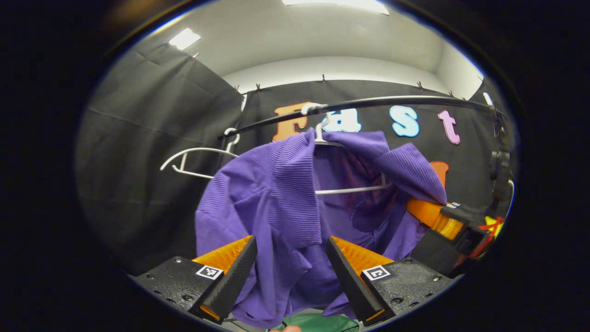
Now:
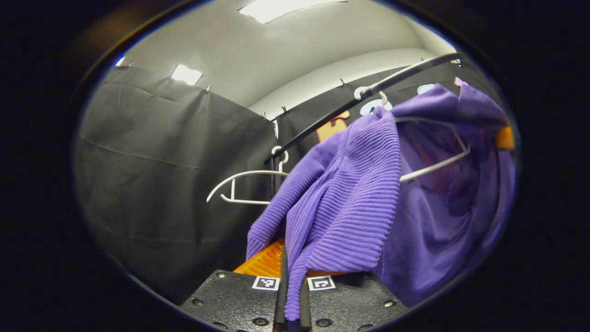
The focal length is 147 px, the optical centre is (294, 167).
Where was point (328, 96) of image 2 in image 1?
[303, 87]
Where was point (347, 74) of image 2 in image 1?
[332, 72]
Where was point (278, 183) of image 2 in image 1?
[225, 162]
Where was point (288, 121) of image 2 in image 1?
[257, 100]
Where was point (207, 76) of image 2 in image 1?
[202, 41]
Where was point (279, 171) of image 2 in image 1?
[227, 151]
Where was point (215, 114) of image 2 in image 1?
[191, 80]
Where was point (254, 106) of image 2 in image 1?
[230, 76]
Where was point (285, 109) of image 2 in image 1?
[258, 87]
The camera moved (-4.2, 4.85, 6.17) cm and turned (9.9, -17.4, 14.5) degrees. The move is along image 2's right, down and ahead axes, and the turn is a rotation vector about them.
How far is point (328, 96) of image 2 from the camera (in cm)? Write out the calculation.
Same point in image 1: (303, 87)
Lens distortion: too large to triangulate
Estimated depth: about 91.3 cm
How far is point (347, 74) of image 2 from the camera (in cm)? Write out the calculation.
Same point in image 1: (332, 72)
Lens distortion: too large to triangulate
Estimated depth: about 140.5 cm
